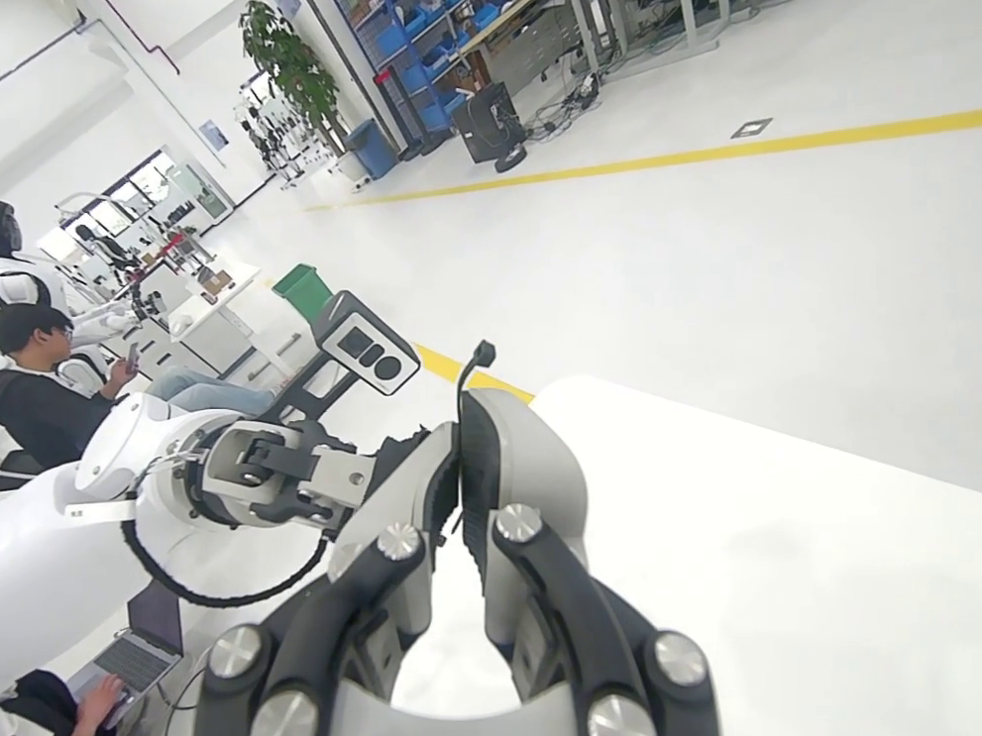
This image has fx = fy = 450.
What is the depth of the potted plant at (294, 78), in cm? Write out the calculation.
Physical size ≈ 48.7 cm
Endpoints: (279, 91), (318, 60)
Apparent size = √((318 − 279)² + (91 − 60)²) = 50 px
Depth = focal length × physical size ÷ apparent size = 450 × 48.7 ÷ 50 = 438.3 cm
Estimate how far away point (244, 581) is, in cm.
174.5
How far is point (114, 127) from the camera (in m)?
4.906
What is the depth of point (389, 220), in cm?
390.3
